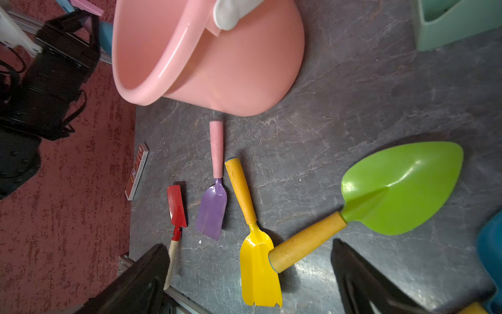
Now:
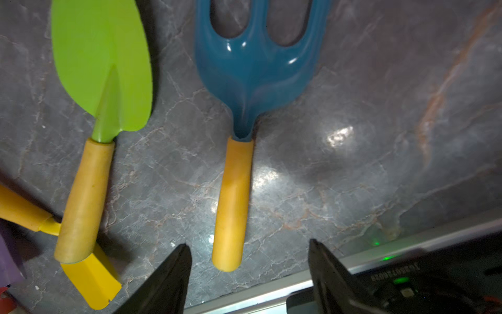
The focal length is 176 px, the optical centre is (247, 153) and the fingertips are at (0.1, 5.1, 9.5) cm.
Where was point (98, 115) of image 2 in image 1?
[356, 205]
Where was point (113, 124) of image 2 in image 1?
[358, 216]
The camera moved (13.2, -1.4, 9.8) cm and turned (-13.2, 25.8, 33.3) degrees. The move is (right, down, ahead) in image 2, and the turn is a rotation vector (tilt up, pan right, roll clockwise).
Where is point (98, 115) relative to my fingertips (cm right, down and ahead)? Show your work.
In image 1: (356, 205)
Lens distortion: small
Corrected for the turn = (356, 205) rotated by (13.2, -25.8, -33.3) degrees = (266, 124)
Shift in x = 266 - 98 = 168 px
Pixels from centre = 266 - 247 = 19 px
Depth = (focal length · move right - pixels from centre · move ahead) / shift = (176 · 13.2 - 19 · 9.8) / 168 = (2323.2 - 186.2) / 168 = 2137 / 168 = 12.7 cm
Right of the camera ≈ -10.8 cm
Down from the camera ≈ -2.6 cm
Offset = (right, down, depth) - fingertips = (-10.8, -2.6, 12.7) - (0.1, 5.1, 9.5) = (-10.9, -7.7, 3.2) cm
Would the fingertips close on that exact spot? no
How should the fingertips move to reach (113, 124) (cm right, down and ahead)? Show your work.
In image 1: (358, 216)
Lens distortion: small
Corrected for the turn = (358, 216) rotated by (13.2, -25.8, -33.3) degrees = (271, 131)
Shift in x = 271 - 113 = 158 px
Pixels from centre = 271 - 247 = 24 px
Depth = (focal length · move right - pixels from centre · move ahead) / shift = (176 · 13.2 - 24 · 9.8) / 158 = (2323.2 - 235.2) / 158 = 2088 / 158 = 13.2 cm
Right of the camera ≈ -10.1 cm
Down from the camera ≈ -2.0 cm
Offset = (right, down, depth) - fingertips = (-10.1, -2.0, 13.2) - (0.1, 5.1, 9.5) = (-10.2, -7.1, 3.7) cm
Would the fingertips close on that exact spot? no
